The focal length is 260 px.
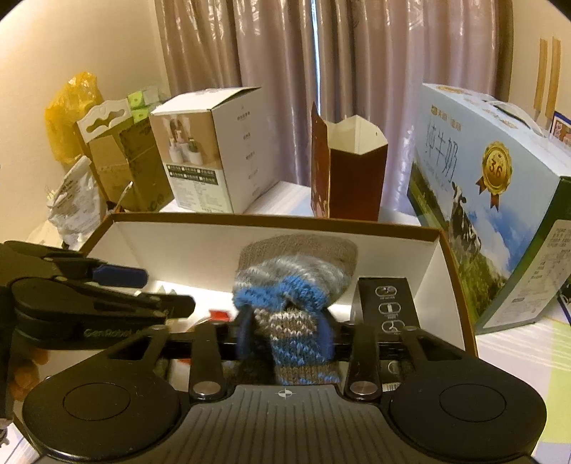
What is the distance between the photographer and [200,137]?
310 millimetres

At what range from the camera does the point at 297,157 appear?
1170mm

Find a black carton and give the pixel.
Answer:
(387, 307)

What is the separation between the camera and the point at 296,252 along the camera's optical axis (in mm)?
148

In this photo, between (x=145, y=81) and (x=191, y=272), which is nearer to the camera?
(x=191, y=272)

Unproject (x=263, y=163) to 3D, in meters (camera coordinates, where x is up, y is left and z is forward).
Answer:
(0.135, 0.034, 0.416)

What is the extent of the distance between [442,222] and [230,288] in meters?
0.268

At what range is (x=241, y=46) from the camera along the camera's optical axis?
849 mm

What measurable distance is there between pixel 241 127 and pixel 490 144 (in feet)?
0.991

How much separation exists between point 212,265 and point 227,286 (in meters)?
0.034

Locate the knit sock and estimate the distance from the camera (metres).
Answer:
[296,286], 0.128 metres

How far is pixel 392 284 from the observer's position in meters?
0.199

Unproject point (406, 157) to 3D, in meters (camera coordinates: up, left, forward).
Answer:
(0.349, -0.476, 0.927)

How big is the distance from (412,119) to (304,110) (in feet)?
1.469

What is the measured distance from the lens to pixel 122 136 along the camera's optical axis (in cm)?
74.8

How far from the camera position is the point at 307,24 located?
2.328 ft

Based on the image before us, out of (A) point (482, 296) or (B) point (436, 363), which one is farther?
(A) point (482, 296)

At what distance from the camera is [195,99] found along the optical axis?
0.317m

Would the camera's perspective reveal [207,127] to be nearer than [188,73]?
Yes
